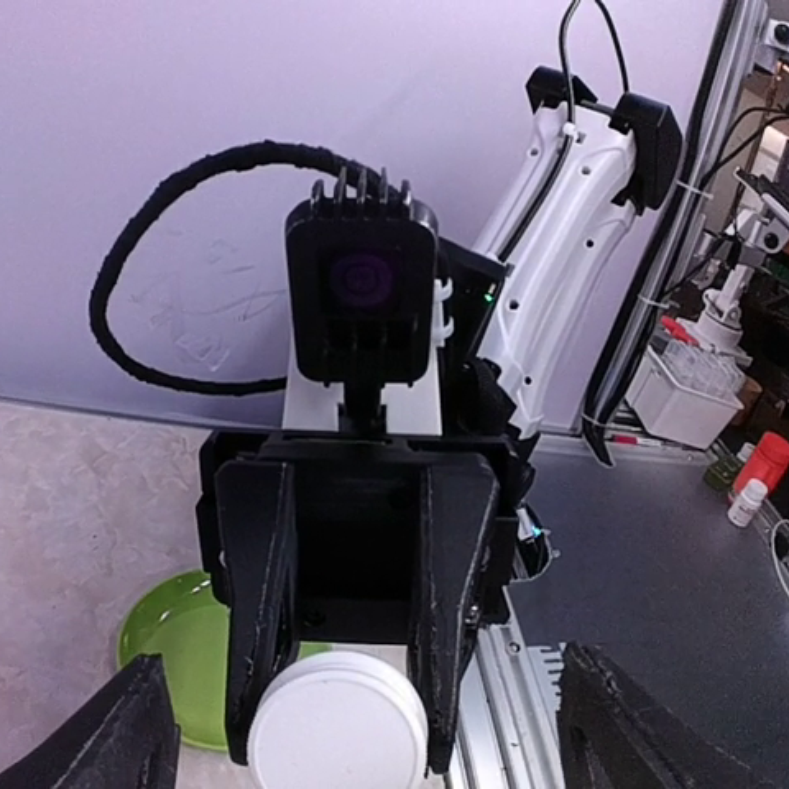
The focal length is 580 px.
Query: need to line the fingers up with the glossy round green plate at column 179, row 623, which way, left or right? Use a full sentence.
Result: The lateral correction needed for the glossy round green plate at column 179, row 623 is to the left.
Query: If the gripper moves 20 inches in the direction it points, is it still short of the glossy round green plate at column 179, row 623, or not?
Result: no
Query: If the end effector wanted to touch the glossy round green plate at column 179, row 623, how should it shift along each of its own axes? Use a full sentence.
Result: The TCP reaches the glossy round green plate at column 179, row 623 after a tool-frame translation of 5.1 inches left, 9.2 inches down and 8.4 inches forward.
